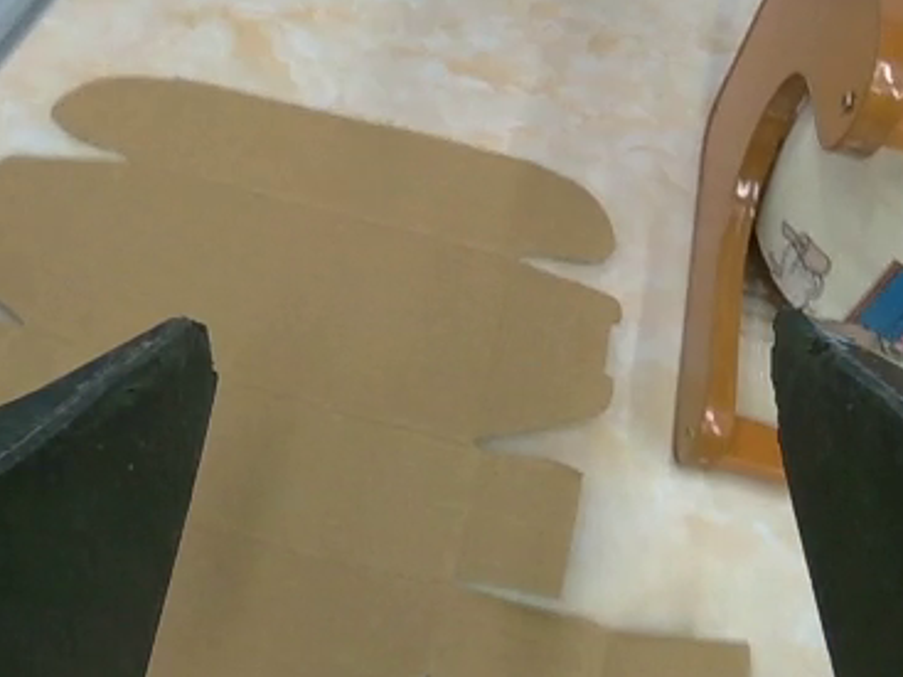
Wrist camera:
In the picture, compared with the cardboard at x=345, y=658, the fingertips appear higher.
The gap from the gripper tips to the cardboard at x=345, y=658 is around 8.1 in.
